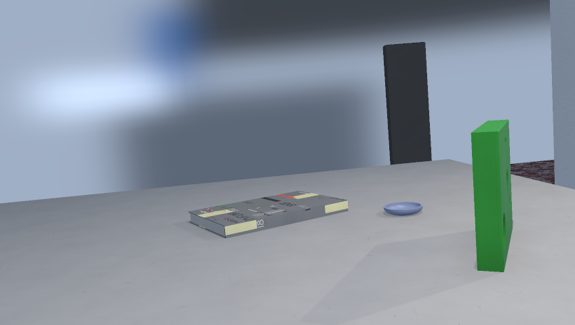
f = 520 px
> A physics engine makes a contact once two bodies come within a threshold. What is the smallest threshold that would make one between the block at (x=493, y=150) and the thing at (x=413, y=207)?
10.6 centimetres.
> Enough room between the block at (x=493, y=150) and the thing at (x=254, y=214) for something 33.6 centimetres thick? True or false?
False.
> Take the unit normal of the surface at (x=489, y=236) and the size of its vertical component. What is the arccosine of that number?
90 deg.
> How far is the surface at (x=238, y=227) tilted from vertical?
1 deg.
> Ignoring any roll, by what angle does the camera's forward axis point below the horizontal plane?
6 deg.
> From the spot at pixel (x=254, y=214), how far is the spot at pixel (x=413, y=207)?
21.6 centimetres.
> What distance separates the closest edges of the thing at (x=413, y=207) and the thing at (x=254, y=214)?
5.5 centimetres.
